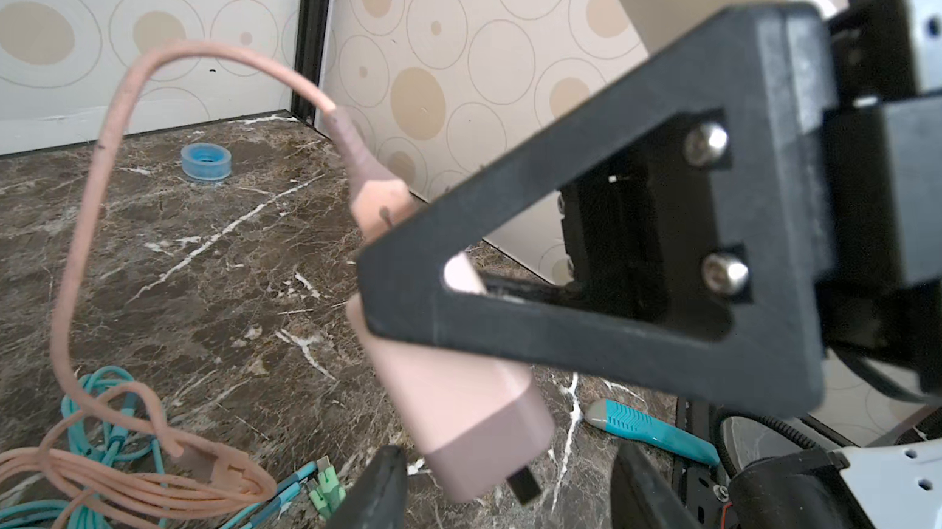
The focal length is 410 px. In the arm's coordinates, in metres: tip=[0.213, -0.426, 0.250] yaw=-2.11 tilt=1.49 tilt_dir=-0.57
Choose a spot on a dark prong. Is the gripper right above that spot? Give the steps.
Dark prong: pixel (524, 486)
Where the gripper would land: (502, 472)
Offset right in the image ≈ 0.005 m
Offset up in the image ≈ -0.004 m
Image right, in the arm's axes = (cos(yaw), sin(yaw)) = (cos(-2.11), sin(-2.11)) = (-0.513, -0.858)
Image up, in the arm's axes = (-sin(yaw), cos(yaw)) = (0.858, -0.513)
Move = offset right * image right + offset up * image up = 0.005 * (-0.513, -0.858) + (-0.004) * (0.858, -0.513) = (-0.006, -0.002) m
Goal = tip + move = (0.213, -0.426) + (-0.006, -0.002) = (0.207, -0.428) m
Length of the move = sqrt((-0.006)^2 + (-0.002)^2) = 0.006 m
Lined up (within 0.02 m)? 0.006 < 0.02, so yes
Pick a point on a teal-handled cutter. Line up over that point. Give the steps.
Teal-handled cutter: pixel (648, 425)
Where the gripper would land: (502, 472)
Offset right in the image ≈ 0.247 m
Offset up in the image ≈ 0.210 m
Image right, in the arm's axes = (cos(yaw), sin(yaw)) = (cos(-2.11), sin(-2.11)) = (-0.513, -0.858)
Image up, in the arm's axes = (-sin(yaw), cos(yaw)) = (0.858, -0.513)
Move = offset right * image right + offset up * image up = 0.247 * (-0.513, -0.858) + 0.210 * (0.858, -0.513) = (0.053, -0.320) m
Goal = tip + move = (0.213, -0.426) + (0.053, -0.320) = (0.266, -0.746) m
Length of the move = sqrt(0.053^2 + (-0.320)^2) = 0.324 m
Lined up to begin with (within 0.02 m)? 0.324 >= 0.02, so no
